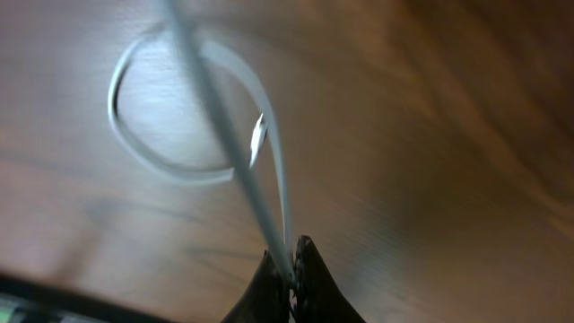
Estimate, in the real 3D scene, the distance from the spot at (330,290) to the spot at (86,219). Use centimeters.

26.1cm

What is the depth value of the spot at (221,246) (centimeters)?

27.3cm

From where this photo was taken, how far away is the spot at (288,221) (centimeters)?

25.0cm

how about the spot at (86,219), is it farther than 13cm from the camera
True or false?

True

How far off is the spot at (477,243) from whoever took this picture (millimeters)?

275mm

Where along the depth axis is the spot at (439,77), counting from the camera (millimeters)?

173mm

